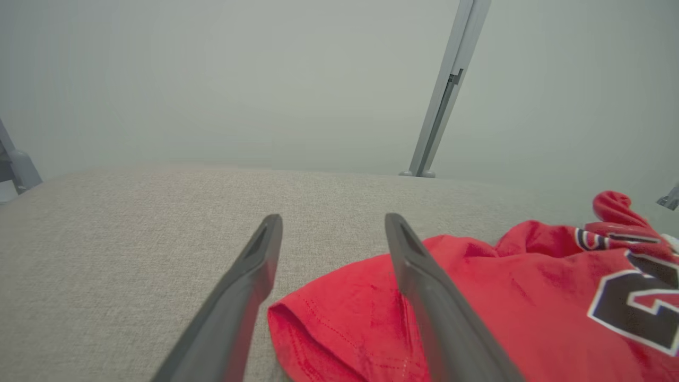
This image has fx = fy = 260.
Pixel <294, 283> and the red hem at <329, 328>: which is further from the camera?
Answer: Pixel <294, 283>
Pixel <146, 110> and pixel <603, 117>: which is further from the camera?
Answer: Pixel <603, 117>
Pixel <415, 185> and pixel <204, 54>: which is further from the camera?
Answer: Pixel <204, 54>
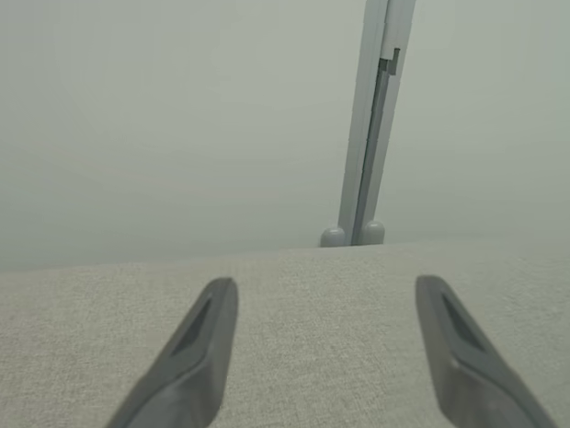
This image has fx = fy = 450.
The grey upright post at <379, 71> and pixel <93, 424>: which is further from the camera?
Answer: The grey upright post at <379, 71>
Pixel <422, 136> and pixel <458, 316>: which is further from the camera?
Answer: Pixel <422, 136>
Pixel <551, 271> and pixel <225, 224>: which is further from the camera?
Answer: Pixel <225, 224>
